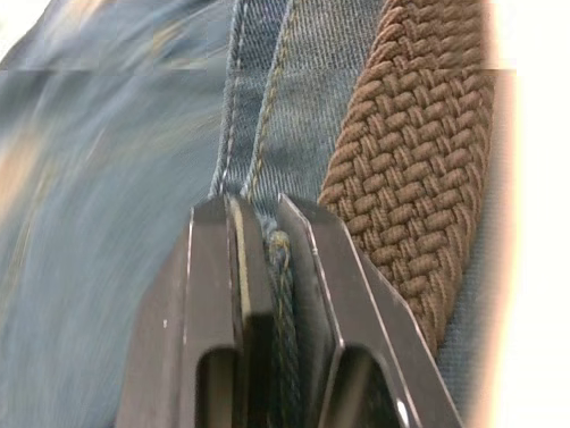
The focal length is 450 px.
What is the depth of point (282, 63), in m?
0.12
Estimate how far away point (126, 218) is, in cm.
13.1
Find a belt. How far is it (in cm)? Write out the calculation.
Position in the image: (409, 157)
Edge pixels: (345, 115), (488, 152)
Apparent size = sqrt((488 - 345)^2 + (152 - 115)^2) = 148 px
Actual size: about 3.0 cm
Depth = focal length * actual size / apparent size = 450 * 3.0 / 148 = 9.1 cm
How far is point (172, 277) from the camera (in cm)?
6.4
